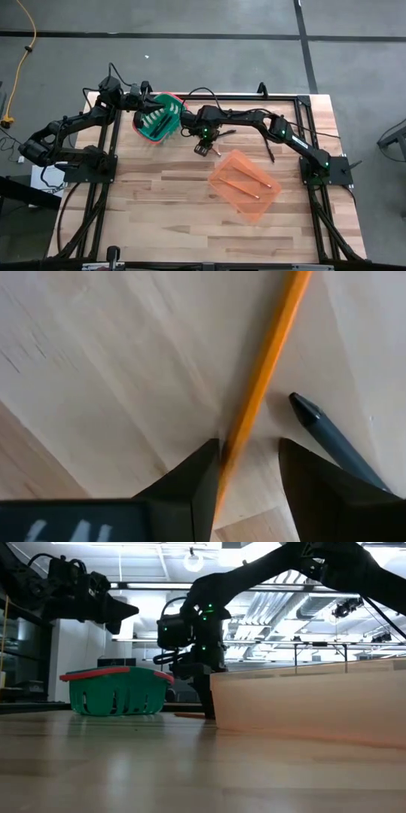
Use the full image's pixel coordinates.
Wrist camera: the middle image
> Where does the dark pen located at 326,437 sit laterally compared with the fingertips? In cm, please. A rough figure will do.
Right by 3 centimeters
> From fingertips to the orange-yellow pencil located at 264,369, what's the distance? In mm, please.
Roughly 38 millimeters
